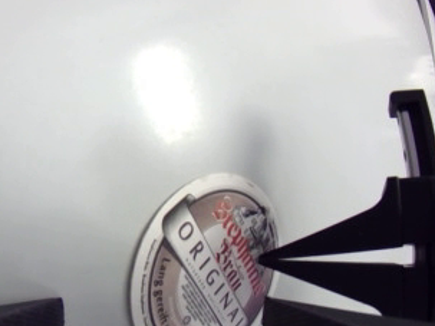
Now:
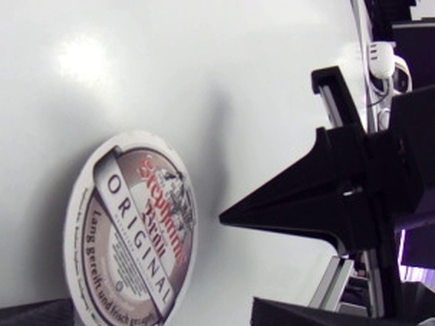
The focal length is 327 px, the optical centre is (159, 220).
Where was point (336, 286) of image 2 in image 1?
hidden
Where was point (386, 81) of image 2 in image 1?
out of view
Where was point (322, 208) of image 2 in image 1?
moved
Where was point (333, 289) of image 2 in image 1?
hidden
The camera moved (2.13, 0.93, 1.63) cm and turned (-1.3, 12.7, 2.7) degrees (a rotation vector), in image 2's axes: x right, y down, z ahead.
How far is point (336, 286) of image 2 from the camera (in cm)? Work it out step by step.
Match in image 1: hidden, so can't triangulate
Estimated depth ≈ 42.0 cm
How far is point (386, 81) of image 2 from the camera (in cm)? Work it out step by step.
Match in image 1: out of view, so can't triangulate
Estimated depth ≈ 82.5 cm
